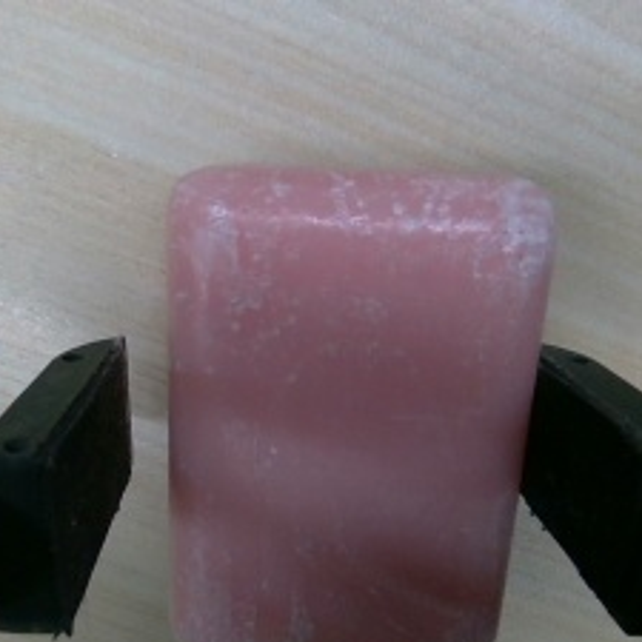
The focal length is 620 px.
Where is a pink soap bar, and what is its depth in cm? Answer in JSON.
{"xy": [360, 278], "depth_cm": 7.2}
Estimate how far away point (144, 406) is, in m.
0.119
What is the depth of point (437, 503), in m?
0.079
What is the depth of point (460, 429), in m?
0.076
